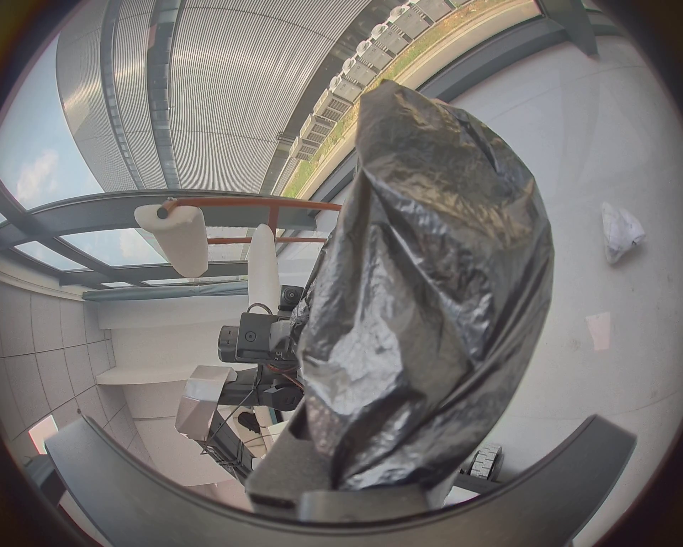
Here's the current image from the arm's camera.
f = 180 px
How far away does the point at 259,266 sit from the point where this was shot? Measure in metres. 0.475 metres
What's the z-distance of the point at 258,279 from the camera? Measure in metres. 0.474 metres
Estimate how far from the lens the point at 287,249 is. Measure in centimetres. 157.0 centimetres
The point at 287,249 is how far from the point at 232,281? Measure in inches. 61.9 inches
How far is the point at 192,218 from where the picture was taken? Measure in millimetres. 380 millimetres
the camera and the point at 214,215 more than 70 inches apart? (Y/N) N
